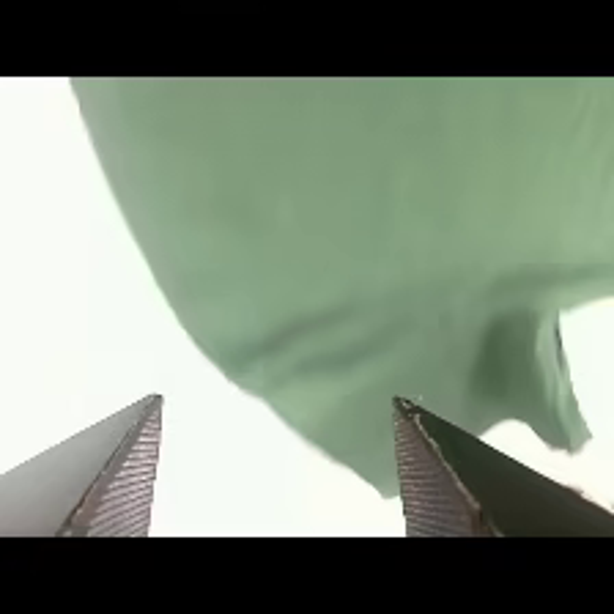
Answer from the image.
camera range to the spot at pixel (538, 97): 30.7 centimeters
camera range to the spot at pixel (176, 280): 28.7 centimeters
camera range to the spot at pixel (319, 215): 29.7 centimeters
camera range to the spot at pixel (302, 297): 32.1 centimeters
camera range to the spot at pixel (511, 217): 34.5 centimeters
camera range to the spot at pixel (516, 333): 40.5 centimeters
